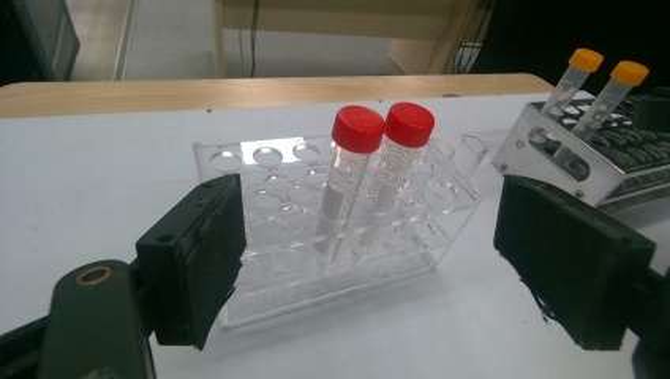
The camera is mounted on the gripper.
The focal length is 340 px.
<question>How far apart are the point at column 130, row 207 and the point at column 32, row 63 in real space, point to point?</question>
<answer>122.9 centimetres</answer>
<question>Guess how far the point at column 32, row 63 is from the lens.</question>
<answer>107.6 centimetres</answer>
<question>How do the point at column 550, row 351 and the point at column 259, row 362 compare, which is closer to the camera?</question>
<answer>the point at column 259, row 362</answer>
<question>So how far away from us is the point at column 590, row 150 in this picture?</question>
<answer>27.4 centimetres</answer>
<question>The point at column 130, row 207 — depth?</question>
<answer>24.4 centimetres</answer>
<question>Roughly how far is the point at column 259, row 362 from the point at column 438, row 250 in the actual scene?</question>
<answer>15.3 centimetres</answer>
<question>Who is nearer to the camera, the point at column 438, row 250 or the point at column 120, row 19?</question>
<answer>the point at column 438, row 250</answer>
